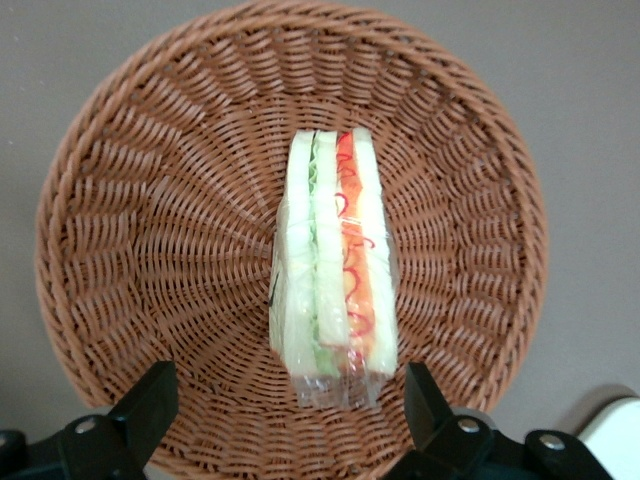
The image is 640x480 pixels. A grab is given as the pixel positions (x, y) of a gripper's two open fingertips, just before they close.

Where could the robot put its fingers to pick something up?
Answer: [[246, 283], [433, 298]]

